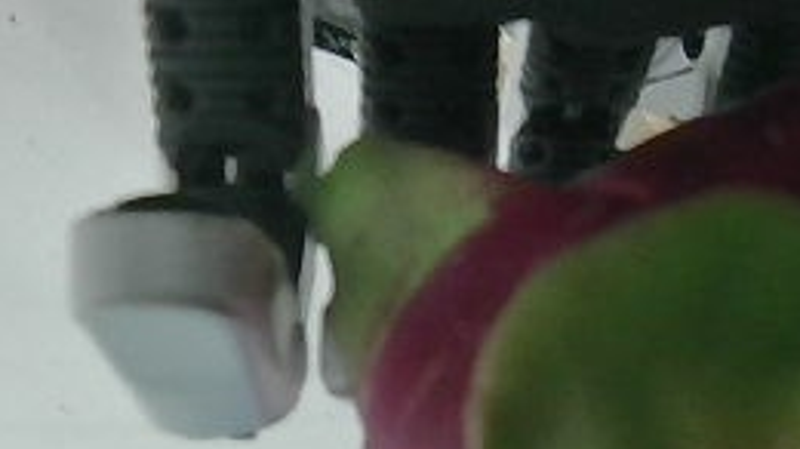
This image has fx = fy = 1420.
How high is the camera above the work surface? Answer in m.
The camera is 0.347 m above the work surface.
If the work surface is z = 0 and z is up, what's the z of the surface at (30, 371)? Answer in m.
Measured up from the work surface, the surface at (30, 371) is at 0.000 m.
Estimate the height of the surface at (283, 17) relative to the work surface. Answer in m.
Measured up from the work surface, the surface at (283, 17) is at 0.309 m.
